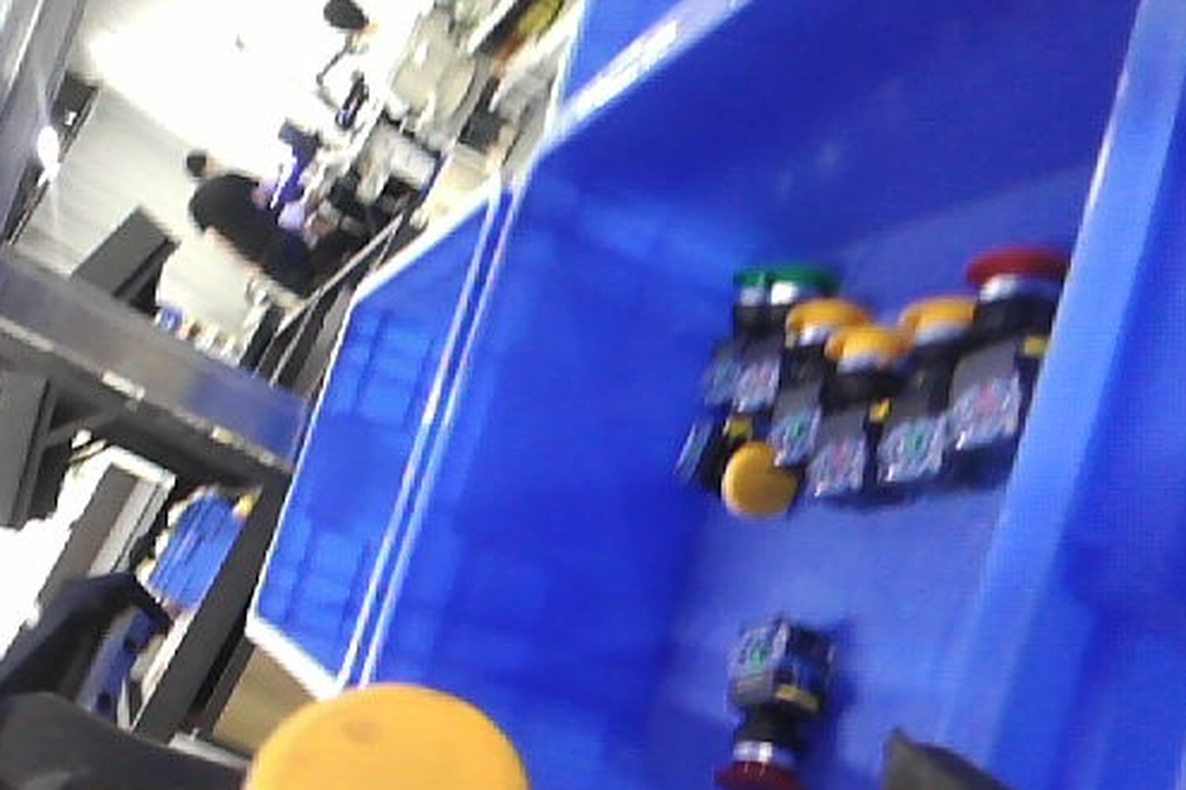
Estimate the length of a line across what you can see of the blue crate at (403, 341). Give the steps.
Physical span: about 31.6 cm
Edges: (295, 670), (436, 235)
Span in the image = sqrt((436 - 295)^2 + (670 - 235)^2) = 457 px
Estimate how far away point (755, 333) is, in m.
0.614
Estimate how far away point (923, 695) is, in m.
0.460
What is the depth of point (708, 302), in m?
0.650
